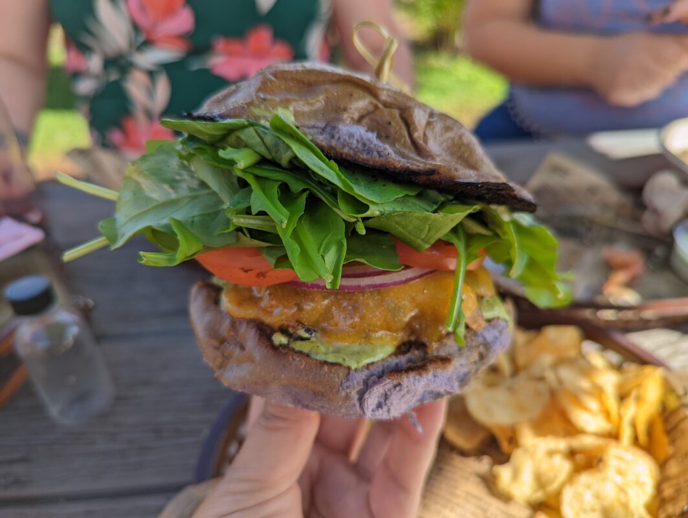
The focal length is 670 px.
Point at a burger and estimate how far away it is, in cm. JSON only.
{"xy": [336, 239], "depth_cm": 20.3}
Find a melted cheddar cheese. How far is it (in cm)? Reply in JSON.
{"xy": [362, 309], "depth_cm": 22.4}
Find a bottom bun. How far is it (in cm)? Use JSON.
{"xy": [336, 381], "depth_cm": 21.5}
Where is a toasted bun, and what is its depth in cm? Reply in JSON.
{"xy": [373, 129], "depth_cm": 20.6}
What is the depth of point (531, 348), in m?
0.307
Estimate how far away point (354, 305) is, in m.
0.224
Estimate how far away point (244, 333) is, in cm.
22.6
